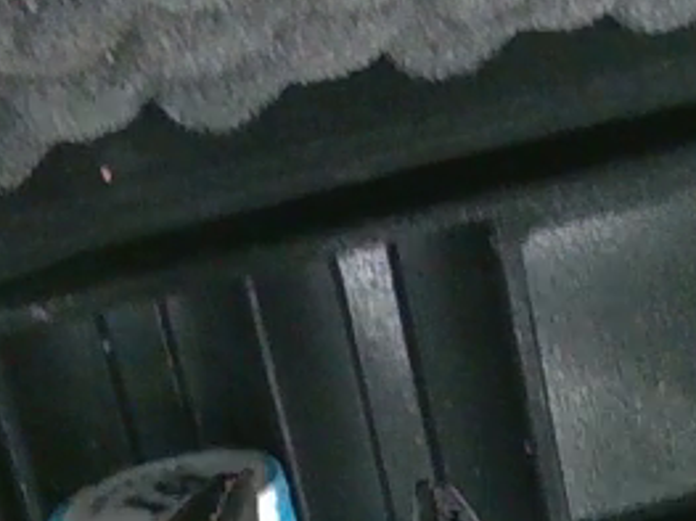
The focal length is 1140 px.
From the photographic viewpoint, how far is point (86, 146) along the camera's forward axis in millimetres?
168

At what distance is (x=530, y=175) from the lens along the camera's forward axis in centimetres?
18.0

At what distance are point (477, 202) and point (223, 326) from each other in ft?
0.174

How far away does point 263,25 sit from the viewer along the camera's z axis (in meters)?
0.162

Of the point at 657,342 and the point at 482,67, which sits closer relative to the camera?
the point at 482,67

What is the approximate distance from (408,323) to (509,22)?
2.46 inches

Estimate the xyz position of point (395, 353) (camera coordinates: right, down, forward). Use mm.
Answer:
(9, 17, 211)

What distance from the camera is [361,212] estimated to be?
0.178 meters

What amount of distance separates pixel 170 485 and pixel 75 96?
2.78 inches

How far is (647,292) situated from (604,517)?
46 millimetres

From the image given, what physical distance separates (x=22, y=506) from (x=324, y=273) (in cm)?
6.5

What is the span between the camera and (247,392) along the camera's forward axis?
0.205 metres

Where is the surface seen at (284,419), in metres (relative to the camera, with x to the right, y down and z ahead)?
(-0.011, 0.028, 0.197)

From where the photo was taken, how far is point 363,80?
0.562ft

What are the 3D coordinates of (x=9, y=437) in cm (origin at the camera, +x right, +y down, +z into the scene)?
(-5.5, 2.9, 18.8)

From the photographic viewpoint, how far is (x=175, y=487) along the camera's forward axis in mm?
197

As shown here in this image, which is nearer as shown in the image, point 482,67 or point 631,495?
point 482,67

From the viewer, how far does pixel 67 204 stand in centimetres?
17.2

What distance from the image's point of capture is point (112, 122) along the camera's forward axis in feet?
0.546
